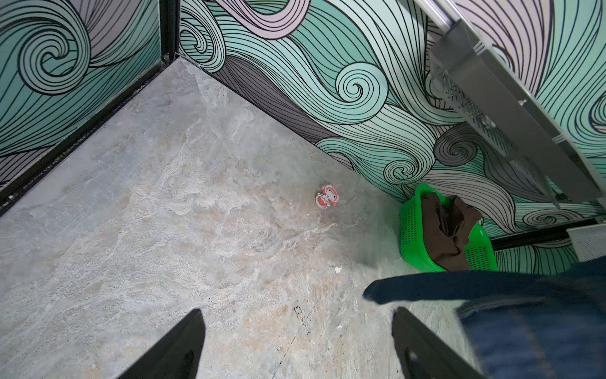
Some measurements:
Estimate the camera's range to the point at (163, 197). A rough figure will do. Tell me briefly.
39 centimeters from the camera.
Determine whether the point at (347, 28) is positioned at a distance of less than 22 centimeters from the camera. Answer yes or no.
no
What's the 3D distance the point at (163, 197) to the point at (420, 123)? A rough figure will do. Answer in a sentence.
I get 62 centimeters.
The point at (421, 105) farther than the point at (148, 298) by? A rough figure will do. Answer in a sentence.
The point at (421, 105) is farther by 19 centimeters.
